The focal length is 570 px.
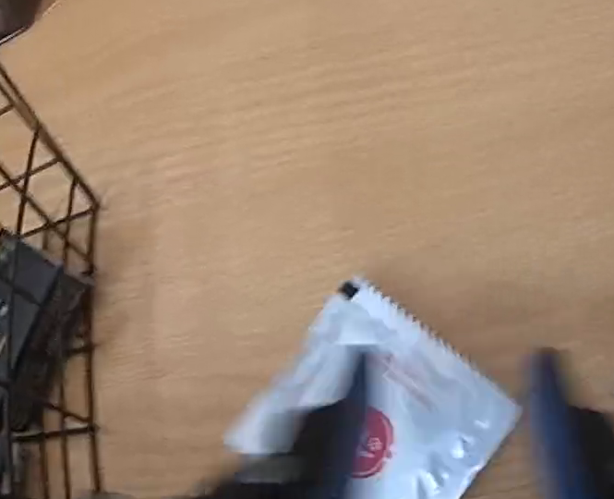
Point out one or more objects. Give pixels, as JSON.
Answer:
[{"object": "red circle", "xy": [375, 444]}]

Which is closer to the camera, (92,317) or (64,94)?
(92,317)

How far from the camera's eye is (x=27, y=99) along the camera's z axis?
28.1 centimetres

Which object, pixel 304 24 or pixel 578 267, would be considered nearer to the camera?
pixel 578 267

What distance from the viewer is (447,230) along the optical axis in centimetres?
17.0

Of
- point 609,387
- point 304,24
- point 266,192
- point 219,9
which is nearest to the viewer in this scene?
point 609,387

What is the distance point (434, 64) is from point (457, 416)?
128 mm

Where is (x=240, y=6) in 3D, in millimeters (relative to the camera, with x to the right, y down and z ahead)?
(-36, -112, 250)

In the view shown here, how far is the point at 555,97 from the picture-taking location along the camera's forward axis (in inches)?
6.94

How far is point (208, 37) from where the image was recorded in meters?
0.25

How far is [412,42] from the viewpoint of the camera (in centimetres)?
20.7

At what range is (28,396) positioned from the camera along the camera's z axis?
185mm

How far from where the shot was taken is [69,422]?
18.7cm

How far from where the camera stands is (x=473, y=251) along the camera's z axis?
164 mm

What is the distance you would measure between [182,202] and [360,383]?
12.2 centimetres

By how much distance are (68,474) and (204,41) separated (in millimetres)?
189

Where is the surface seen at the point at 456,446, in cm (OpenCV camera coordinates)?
(3.6, 5.0, 13.3)

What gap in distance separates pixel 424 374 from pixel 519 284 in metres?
0.04
